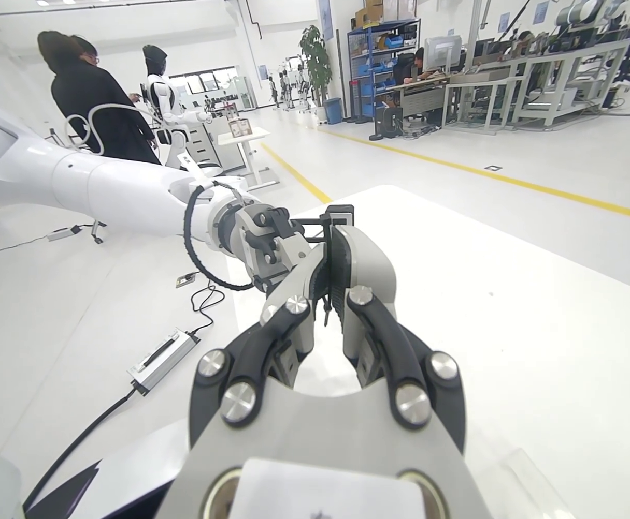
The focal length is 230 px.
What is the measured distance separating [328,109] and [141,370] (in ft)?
17.04

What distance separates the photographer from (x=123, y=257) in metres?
2.15

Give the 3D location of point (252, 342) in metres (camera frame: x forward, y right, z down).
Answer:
(0.078, -0.020, 0.026)

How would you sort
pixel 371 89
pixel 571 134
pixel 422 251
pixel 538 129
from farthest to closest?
pixel 371 89 > pixel 538 129 > pixel 571 134 > pixel 422 251

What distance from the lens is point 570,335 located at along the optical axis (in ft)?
1.00

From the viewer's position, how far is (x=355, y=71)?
4.05 meters

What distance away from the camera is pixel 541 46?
8.121 ft

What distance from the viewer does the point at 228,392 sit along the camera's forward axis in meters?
0.07

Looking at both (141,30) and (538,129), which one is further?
(141,30)

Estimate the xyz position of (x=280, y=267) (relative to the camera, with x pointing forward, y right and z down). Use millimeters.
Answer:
(219, -31, 6)

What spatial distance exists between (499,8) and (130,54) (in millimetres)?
6851

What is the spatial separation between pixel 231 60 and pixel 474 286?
722.9 cm

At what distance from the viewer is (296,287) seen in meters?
0.10

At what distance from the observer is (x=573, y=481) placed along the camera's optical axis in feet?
0.72

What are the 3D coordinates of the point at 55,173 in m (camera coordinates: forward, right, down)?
(0.322, -0.346, -0.117)

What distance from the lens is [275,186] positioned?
278.5 cm

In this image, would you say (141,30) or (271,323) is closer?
(271,323)

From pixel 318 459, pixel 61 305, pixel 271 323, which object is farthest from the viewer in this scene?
pixel 61 305

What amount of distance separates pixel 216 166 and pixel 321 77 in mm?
3236

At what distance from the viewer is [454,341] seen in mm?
337

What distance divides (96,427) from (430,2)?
260.73 inches

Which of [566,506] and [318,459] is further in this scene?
[566,506]

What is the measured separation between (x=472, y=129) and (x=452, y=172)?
1.60m
